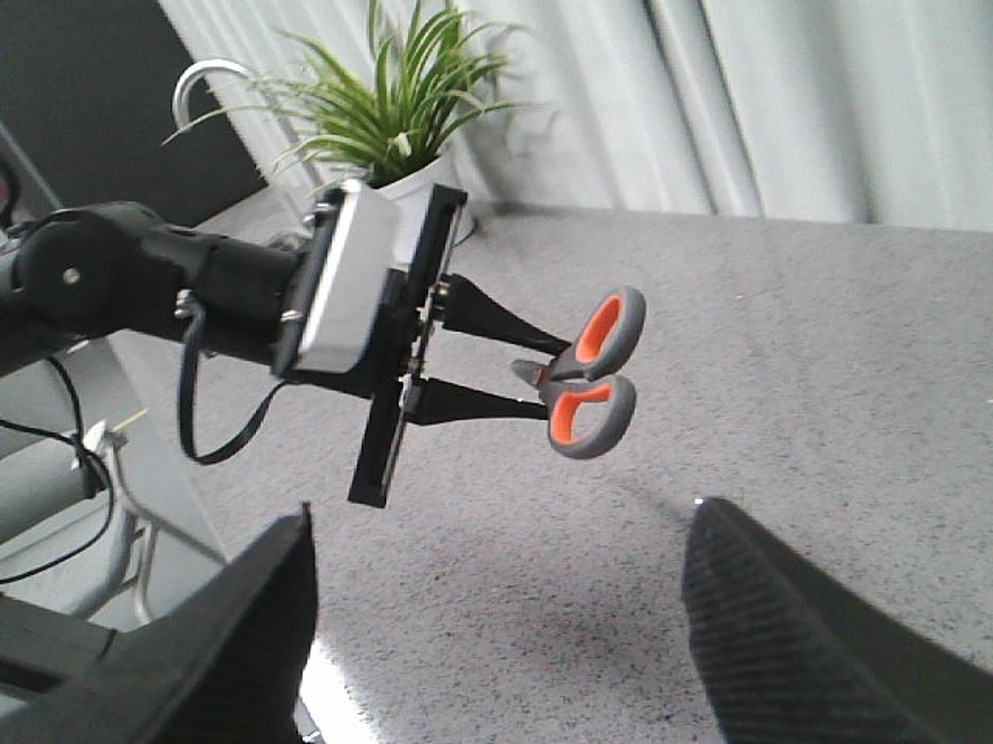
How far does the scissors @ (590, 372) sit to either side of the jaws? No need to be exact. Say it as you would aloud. Four centimetres right.
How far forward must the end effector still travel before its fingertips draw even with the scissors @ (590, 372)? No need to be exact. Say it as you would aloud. Twenty-one centimetres.
